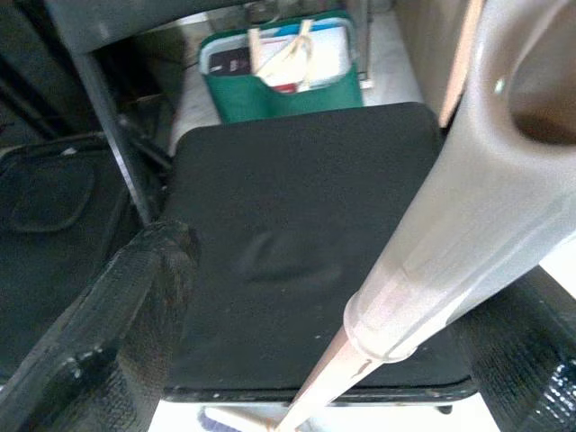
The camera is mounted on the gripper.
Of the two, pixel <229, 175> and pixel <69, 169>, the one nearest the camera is pixel <229, 175>.
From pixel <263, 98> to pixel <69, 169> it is forty-eight centimetres.
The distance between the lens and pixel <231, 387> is thirty-seven centimetres.
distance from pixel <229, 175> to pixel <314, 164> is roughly twelve centimetres
